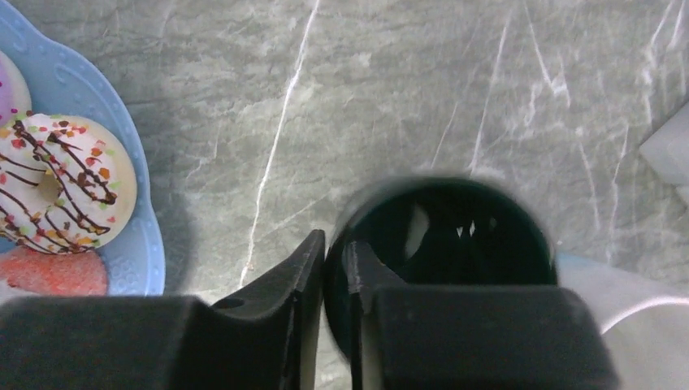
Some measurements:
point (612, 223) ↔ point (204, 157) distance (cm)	26
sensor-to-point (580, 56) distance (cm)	21
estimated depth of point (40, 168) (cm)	17
